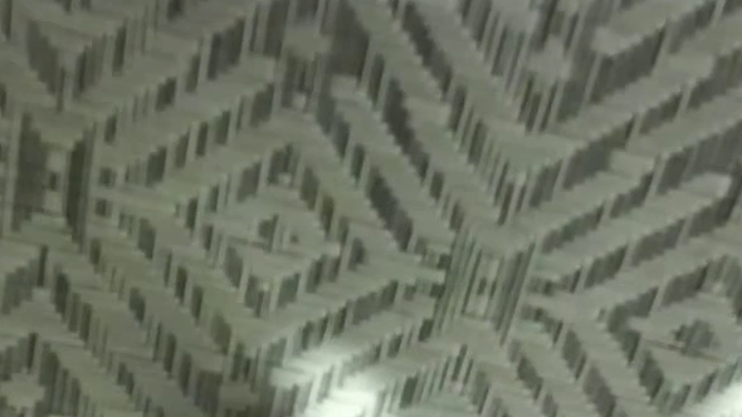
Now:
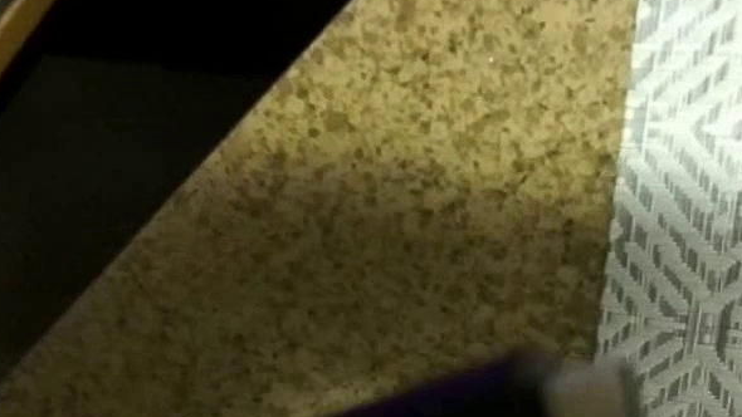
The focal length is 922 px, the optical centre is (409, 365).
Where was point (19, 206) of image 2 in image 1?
out of view
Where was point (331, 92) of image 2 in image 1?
out of view
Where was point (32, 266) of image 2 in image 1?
out of view
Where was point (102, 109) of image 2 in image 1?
out of view
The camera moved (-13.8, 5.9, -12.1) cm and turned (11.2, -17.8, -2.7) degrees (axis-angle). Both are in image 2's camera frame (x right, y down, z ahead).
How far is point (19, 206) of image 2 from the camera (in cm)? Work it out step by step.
In image 1: out of view, so can't triangulate
Depth ≈ 150.0 cm
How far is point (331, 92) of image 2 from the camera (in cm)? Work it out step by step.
In image 1: out of view, so can't triangulate
Depth ≈ 32.6 cm
